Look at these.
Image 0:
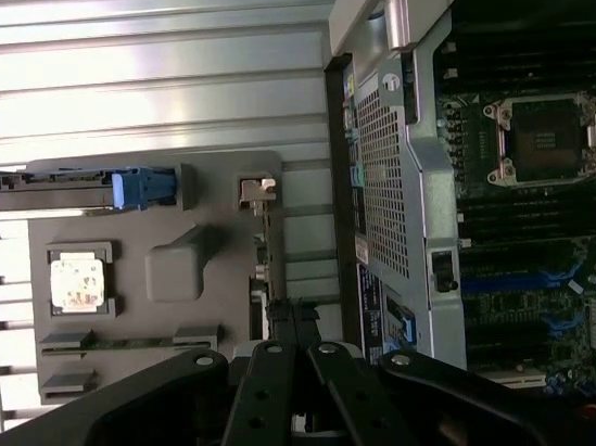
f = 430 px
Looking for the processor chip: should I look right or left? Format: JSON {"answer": "left"}
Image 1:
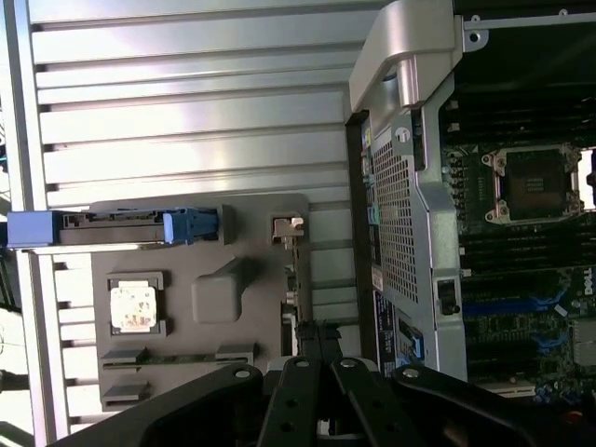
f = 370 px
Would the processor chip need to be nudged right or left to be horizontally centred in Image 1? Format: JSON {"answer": "right"}
